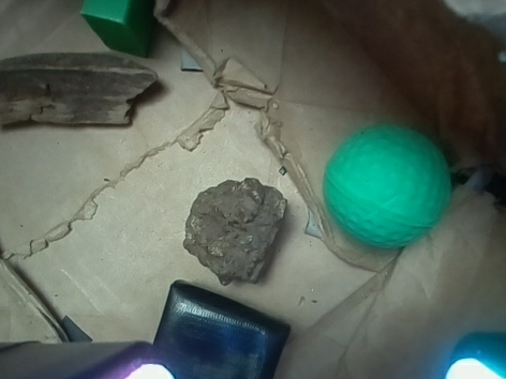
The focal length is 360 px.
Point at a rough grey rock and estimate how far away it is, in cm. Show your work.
Location: (235, 217)
Opposite edges: (213, 272), (251, 178)
Apparent size = sqrt((251 - 213)^2 + (272 - 178)^2) = 101 px
True size ≈ 3.3 cm
Depth = focal length * true size / apparent size = 360 * 3.3 / 101 = 11.8 cm
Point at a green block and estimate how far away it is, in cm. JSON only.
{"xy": [118, 5], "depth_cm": 10.2}
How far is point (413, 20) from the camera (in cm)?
12.2
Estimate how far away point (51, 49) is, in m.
0.125
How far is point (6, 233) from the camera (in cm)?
12.5
